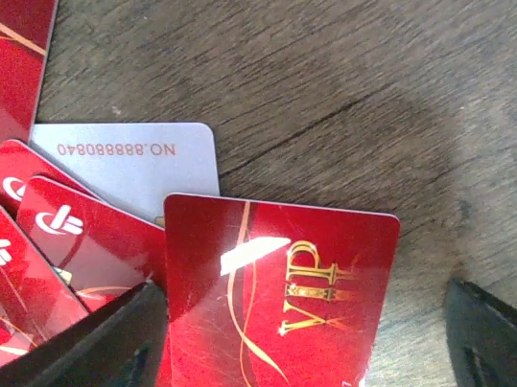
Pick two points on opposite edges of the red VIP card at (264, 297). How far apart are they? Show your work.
True span ≈ 5.3 cm
Endpoints: (169, 297), (384, 297)
Span in pixels = 384 - 169 = 215 px
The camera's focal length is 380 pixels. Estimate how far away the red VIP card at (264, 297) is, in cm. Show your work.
Depth = focal length × true span / span in pixels = 380 × 5.3 / 215 = 9.4 cm
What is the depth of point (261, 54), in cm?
7.2
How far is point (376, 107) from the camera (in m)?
0.075
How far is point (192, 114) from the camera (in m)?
0.077
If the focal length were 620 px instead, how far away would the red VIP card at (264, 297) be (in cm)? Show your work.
Depth = focal length × true span / span in pixels = 620 × 5.3 / 215 = 15.3 cm
